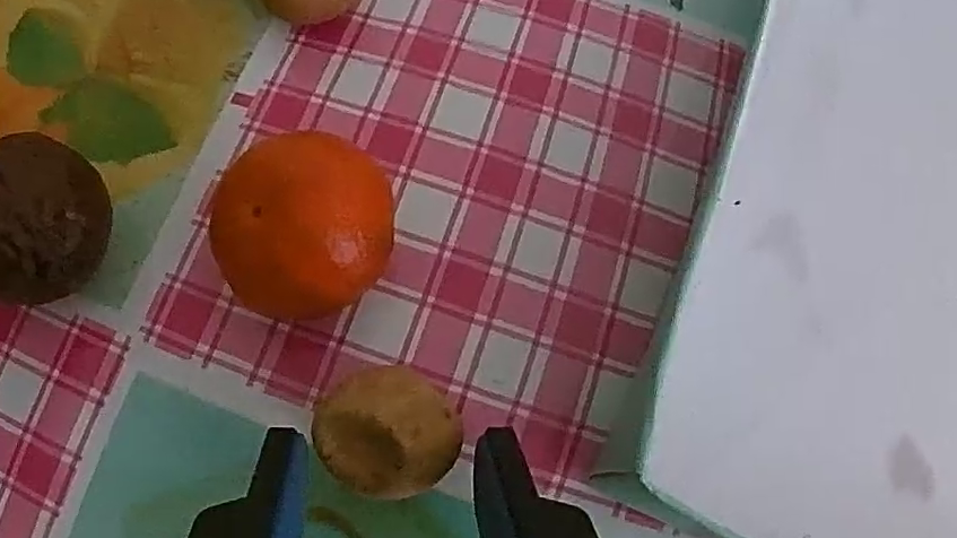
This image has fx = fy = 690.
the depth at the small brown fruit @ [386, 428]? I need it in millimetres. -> It's roughly 113 millimetres from the lens.
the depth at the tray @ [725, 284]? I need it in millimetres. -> It's roughly 140 millimetres from the lens.
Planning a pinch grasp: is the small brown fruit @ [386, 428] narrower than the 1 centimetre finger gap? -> nope
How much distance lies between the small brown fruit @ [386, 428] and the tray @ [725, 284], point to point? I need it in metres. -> Somewhere around 0.083 metres.
